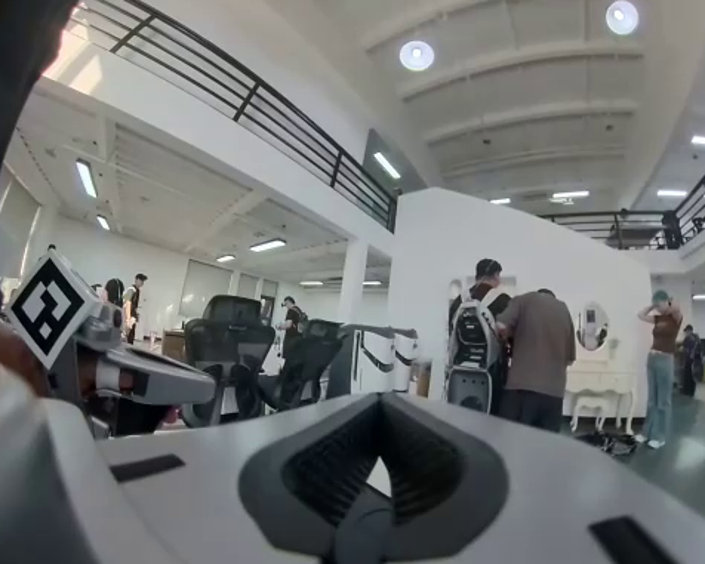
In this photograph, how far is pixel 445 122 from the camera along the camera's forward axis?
459.9 centimetres

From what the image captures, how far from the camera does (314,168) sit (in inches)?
116.38

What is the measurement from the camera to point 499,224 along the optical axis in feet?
9.46

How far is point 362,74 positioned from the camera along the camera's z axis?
3434 mm

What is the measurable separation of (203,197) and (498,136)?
255.89 inches

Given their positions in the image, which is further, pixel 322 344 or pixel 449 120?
pixel 449 120

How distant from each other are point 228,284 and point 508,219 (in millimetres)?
6913

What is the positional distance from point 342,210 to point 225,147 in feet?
5.34

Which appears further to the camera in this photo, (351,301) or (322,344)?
(351,301)

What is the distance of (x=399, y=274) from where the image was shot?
3.72 m

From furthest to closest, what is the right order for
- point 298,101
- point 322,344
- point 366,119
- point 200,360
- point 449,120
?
point 449,120
point 366,119
point 298,101
point 322,344
point 200,360

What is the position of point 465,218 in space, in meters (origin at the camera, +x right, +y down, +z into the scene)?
(1.800, -1.037, 3.229)

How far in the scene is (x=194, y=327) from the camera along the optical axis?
3.438 feet

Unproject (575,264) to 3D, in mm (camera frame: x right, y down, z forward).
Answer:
(2964, -245, 2137)

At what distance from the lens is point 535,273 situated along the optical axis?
2438 mm

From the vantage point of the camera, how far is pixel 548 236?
242.4cm

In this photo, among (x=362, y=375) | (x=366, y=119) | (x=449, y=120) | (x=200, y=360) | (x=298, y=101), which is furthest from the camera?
(x=449, y=120)

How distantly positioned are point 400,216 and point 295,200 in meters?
2.20

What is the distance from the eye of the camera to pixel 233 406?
1202mm

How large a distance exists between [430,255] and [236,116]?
321.9 cm

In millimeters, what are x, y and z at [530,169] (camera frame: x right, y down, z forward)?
(5065, -3326, 4848)

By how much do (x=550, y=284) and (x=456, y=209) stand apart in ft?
6.16

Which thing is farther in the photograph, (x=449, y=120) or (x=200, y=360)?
(x=449, y=120)
